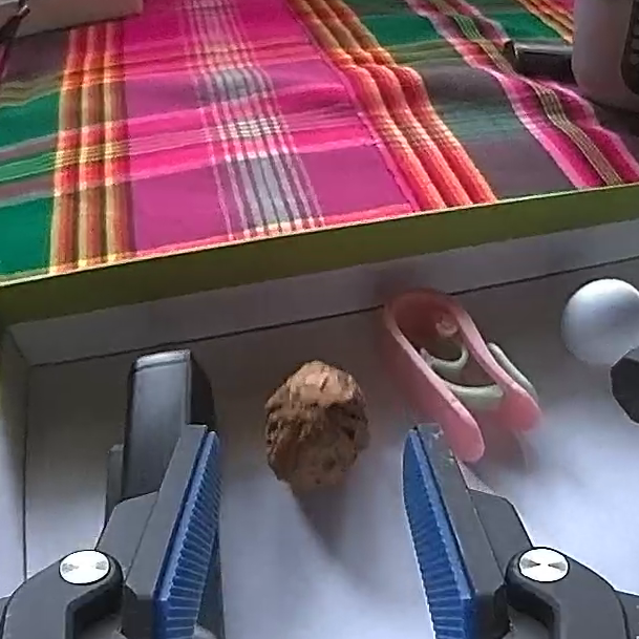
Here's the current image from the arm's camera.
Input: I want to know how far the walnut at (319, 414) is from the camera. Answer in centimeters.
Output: About 13.8 centimeters.
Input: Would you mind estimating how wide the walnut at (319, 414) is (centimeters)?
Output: 2.3 centimeters
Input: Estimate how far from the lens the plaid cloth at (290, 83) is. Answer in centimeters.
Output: That's 28.2 centimeters.
